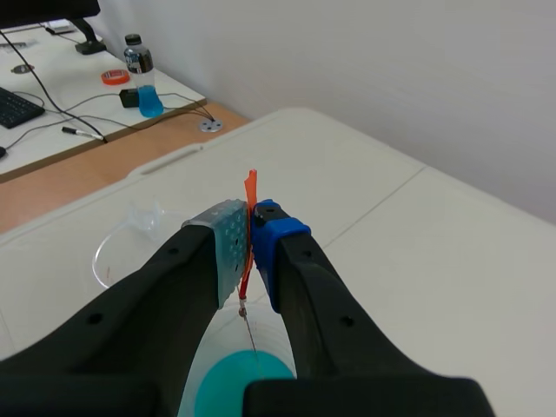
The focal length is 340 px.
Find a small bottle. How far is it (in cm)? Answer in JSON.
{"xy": [137, 56], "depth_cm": 88.9}
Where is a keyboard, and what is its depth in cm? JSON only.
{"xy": [18, 110], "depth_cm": 99.0}
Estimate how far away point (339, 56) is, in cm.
69.2
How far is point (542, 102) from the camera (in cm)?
48.8
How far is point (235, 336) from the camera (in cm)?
28.3
